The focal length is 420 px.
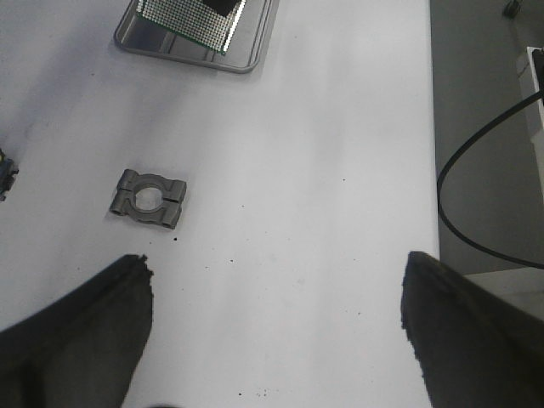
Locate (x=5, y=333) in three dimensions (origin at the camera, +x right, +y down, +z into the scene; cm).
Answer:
(-4.6, 2.6, 7.2)

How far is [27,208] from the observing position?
13.17 inches

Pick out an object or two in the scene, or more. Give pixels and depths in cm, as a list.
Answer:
- tray (248, 58): 42.9 cm
- board (191, 17): 36.3 cm

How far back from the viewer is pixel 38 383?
0.216 feet

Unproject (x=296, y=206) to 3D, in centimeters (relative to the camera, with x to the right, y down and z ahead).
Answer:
(2.0, 1.8, 35.6)

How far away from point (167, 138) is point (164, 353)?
0.181 m

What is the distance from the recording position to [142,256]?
0.304m

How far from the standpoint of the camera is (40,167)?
1.156 feet

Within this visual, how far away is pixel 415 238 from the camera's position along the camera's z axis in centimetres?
34.9

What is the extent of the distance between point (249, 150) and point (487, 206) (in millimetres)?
946

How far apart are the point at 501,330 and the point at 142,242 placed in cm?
29.5

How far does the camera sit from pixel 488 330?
7.3 centimetres

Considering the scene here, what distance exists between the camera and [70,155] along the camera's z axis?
36.0 centimetres

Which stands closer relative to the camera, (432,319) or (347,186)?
(432,319)

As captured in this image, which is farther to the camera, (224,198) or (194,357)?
(224,198)

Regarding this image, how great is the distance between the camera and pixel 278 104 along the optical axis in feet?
1.335

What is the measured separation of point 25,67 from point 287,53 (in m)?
0.256

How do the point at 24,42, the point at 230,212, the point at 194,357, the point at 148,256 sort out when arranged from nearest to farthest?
the point at 194,357, the point at 148,256, the point at 230,212, the point at 24,42
